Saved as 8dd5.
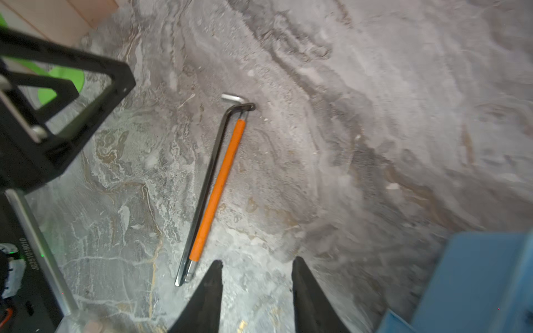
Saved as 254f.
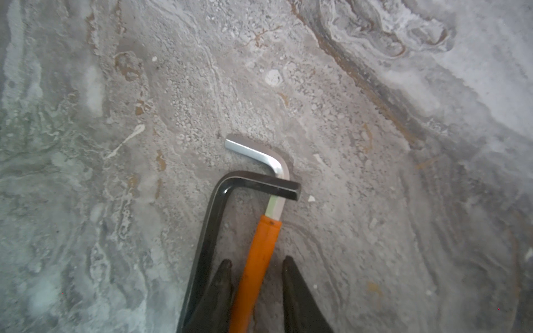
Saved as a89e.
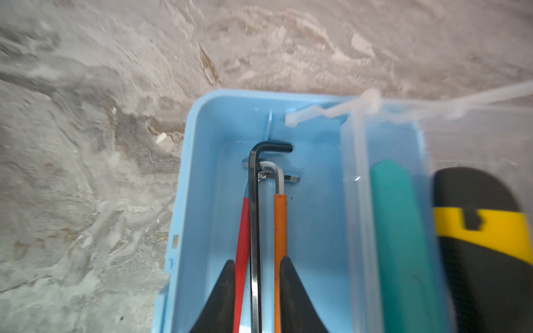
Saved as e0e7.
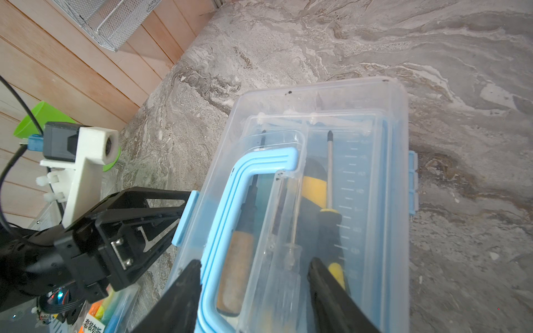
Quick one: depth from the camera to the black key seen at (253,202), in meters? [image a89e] 0.166 metres
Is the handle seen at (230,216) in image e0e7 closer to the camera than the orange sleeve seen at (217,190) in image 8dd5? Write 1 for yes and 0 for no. 1
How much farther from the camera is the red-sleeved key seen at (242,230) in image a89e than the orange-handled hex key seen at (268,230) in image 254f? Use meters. 0.074 metres
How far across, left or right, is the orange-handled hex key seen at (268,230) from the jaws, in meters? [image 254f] 0.008 metres right
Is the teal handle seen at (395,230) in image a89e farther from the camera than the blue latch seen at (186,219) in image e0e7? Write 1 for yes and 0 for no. 0
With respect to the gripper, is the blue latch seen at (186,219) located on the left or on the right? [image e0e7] left
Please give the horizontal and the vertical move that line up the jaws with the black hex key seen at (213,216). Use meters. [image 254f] 0.021 metres left and 0.018 metres up
